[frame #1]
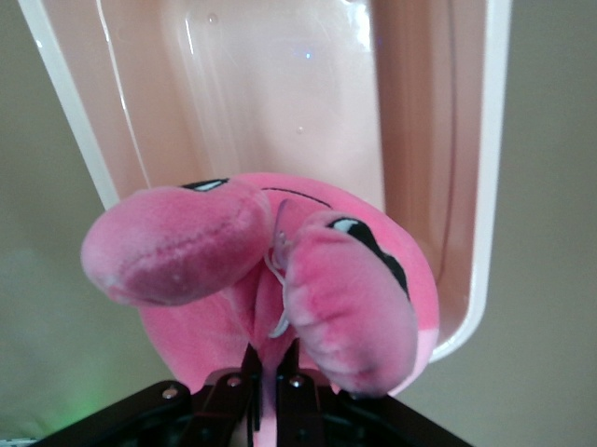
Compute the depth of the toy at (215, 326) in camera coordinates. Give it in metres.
0.142 m
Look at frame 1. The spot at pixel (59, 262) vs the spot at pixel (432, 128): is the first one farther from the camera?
Yes
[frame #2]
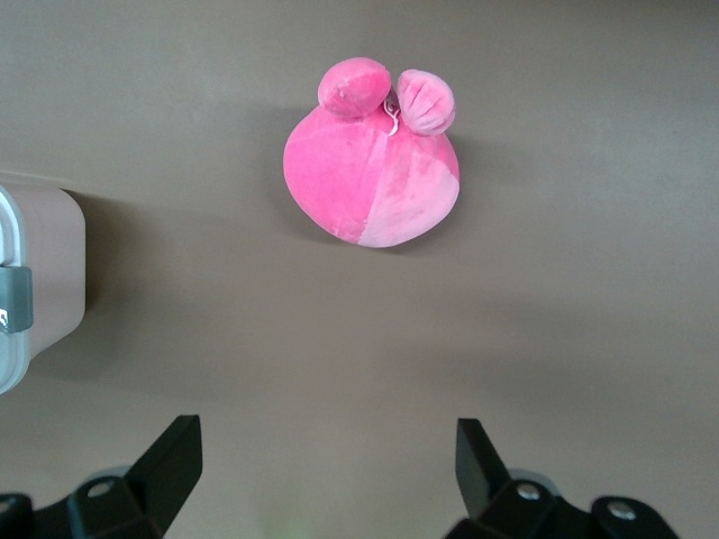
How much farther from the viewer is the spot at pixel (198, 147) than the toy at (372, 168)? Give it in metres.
0.143 m
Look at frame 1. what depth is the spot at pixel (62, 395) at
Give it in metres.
0.512 m
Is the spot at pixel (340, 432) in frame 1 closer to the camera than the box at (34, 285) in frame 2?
Yes
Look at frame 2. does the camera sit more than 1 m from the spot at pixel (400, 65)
No
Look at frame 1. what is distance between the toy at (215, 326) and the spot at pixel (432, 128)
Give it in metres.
0.228 m
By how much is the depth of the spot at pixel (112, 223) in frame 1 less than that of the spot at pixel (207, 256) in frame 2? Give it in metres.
0.449 m
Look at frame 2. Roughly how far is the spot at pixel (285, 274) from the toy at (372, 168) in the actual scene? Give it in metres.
0.225 m
